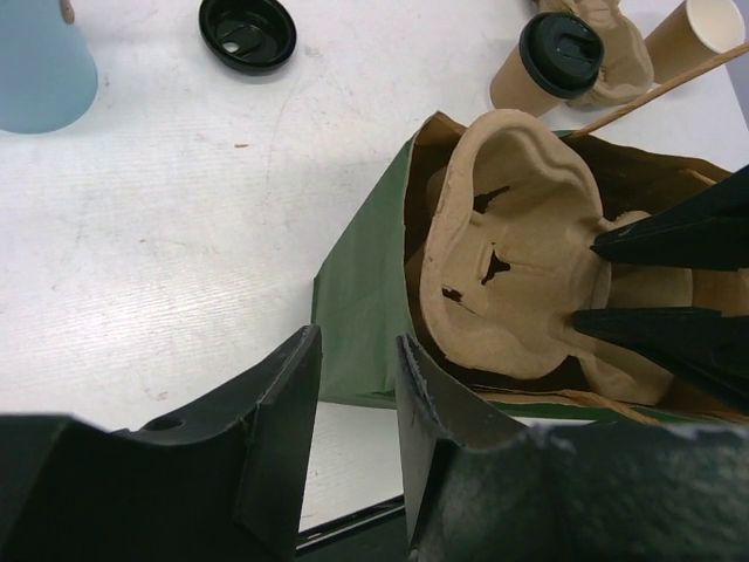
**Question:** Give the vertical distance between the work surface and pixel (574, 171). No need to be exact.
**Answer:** 26 cm

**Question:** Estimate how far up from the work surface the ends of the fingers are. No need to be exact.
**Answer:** 27 cm

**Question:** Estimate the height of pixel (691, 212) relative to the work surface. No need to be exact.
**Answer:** 29 cm

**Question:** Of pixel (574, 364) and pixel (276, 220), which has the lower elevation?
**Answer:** pixel (276, 220)

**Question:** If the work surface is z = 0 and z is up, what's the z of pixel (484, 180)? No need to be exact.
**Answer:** 24 cm

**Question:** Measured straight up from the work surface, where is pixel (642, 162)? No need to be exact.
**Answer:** 25 cm

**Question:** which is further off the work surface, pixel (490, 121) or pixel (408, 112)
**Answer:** pixel (490, 121)

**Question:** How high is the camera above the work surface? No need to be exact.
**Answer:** 42 cm

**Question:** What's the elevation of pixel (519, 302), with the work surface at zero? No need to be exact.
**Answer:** 22 cm

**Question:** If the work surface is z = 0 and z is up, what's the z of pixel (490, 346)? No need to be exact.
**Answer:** 25 cm

